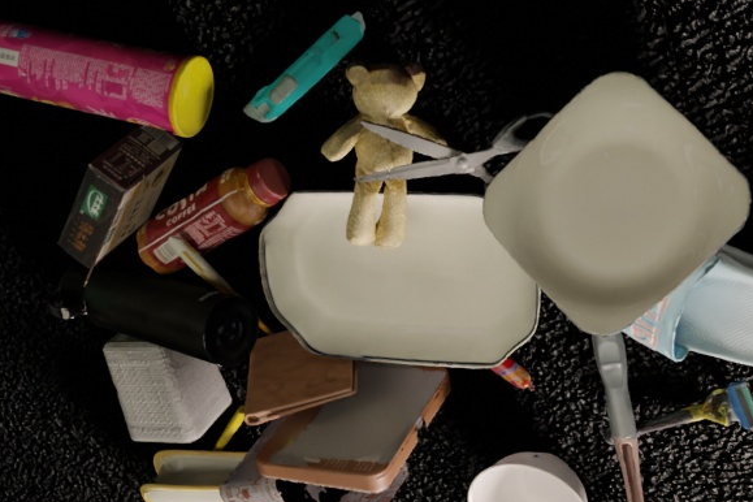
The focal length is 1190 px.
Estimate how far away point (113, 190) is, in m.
1.09
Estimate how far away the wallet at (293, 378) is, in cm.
113.7
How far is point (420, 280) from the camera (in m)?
1.05
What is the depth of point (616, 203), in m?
0.89
